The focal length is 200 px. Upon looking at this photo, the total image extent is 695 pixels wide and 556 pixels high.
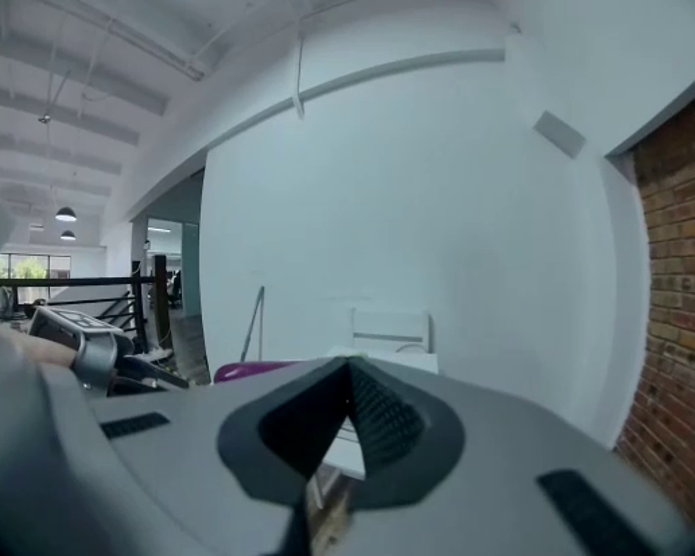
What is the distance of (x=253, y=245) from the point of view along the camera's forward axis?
1.156 meters

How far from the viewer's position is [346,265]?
3.065 ft

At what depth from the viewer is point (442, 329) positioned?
0.788 meters

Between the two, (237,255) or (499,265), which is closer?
(499,265)

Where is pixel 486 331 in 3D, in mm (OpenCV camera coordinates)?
(555, 228, 720)

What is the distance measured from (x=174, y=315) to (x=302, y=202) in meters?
4.963

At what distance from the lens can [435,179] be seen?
75.4 cm

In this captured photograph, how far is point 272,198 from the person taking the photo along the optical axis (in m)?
1.083

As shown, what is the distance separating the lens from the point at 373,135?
83.5 cm

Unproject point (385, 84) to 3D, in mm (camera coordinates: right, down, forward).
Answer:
(201, -1013, 781)

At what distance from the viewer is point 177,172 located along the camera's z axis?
1599mm

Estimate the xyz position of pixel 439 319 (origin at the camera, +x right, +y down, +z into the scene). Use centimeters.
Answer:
(37.5, 17.6, 79.1)

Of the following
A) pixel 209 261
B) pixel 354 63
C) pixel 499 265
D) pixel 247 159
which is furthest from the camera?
pixel 209 261

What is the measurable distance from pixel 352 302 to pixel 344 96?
44.11 inches

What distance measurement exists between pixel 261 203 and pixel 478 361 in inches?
54.01

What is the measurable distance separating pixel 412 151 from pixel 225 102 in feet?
5.437

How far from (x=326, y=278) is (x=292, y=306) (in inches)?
10.13

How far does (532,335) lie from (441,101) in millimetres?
1118

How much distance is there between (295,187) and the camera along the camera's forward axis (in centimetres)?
101.8

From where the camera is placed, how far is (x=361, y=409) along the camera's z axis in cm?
9.4

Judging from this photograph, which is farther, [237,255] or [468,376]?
[237,255]

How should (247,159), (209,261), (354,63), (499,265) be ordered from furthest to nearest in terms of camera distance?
(209,261) → (247,159) → (354,63) → (499,265)

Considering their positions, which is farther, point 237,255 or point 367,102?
point 237,255
